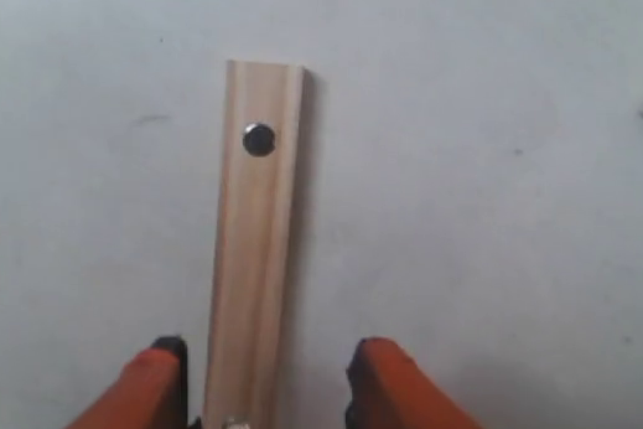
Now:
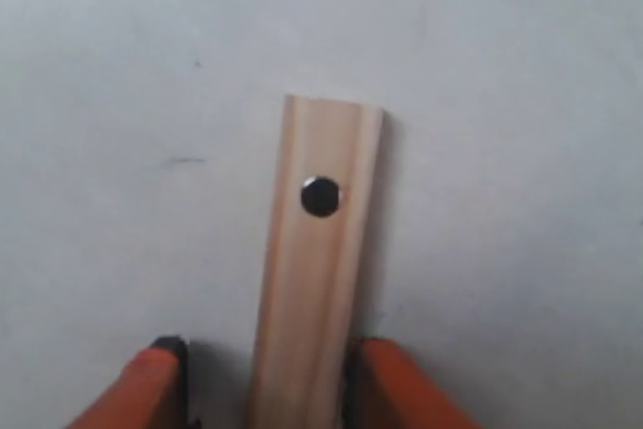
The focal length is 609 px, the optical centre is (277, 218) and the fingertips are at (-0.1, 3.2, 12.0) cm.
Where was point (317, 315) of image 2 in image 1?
[261, 240]
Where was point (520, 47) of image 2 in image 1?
[410, 9]
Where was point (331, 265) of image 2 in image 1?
[270, 196]
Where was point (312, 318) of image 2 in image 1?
[258, 243]
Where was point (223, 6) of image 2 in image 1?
out of view
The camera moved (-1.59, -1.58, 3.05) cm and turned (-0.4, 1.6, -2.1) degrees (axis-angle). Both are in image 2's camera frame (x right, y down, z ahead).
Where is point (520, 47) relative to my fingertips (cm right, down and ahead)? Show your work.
Match in image 1: (410, 9)
Lens distortion: small
Corrected for the turn = (410, 9) rotated by (0.4, -1.6, 2.1) degrees = (400, 10)
Disparity in x = 400 − 520 = -120 px
Pixels from centre = 400 − 277 = 123 px
Depth = (focal length × move right − pixels from centre × move ahead) / disparity = (609 × (-1.59) − 123 × 3.05) / (-120) = (-968.31 − 375.15) / (-120) = -1343.46 / (-120) = 11.2 cm
Right of the camera = (x − centre x) × depth / focal length = (520 − 277) × 11.2 / 609 = 4.5 cm
Down from the camera = (y − centre y) × depth / focal length = (47 − 218) × 11.2 / 609 = -3.1 cm
Offset = (right, down, depth) − fingertips = (4.5, -3.1, 11.2) − (-0.1, 3.2, 12.0) = (4.6, -6.3, -0.8) cm
Between the fingers? no
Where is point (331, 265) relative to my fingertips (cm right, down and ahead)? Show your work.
Match in image 1: (270, 196)
Lens distortion: small
Corrected for the turn = (270, 196) rotated by (0.4, -1.6, 2.1) degrees = (254, 191)
Disparity in x = 254 − 331 = -77 px
Pixels from centre = 254 − 277 = -23 px
Depth = (focal length × move right − pixels from centre × move ahead) / disparity = (609 × (-1.59) − (-23) × 3.05) / (-77) = (-968.31 − (-70.15)) / (-77) = -898.16 / (-77) = 11.7 cm
Right of the camera = (x − centre x) × depth / focal length = (331 − 277) × 11.7 / 609 = 1.0 cm
Down from the camera = (y − centre y) × depth / focal length = (265 − 218) × 11.7 / 609 = 0.9 cm
Offset = (right, down, depth) − fingertips = (1.0, 0.9, 11.7) − (-0.1, 3.2, 12.0) = (1.1, -2.3, -0.3) cm
Between the fingers? no
